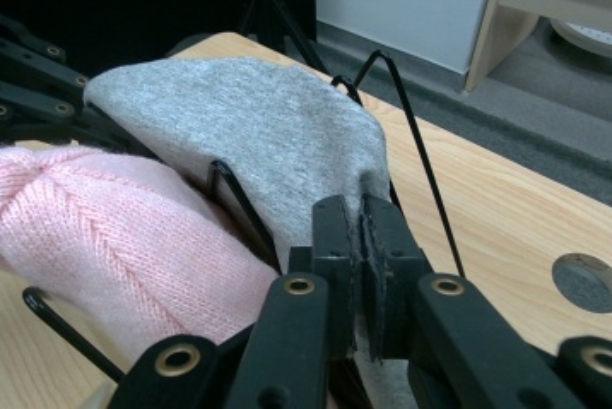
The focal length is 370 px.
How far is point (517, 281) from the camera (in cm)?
28.0
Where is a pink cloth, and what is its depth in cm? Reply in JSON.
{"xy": [86, 218], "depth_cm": 9.2}
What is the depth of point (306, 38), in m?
1.387
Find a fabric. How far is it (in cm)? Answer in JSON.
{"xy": [245, 112], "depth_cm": 14.3}
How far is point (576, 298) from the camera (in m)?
0.270
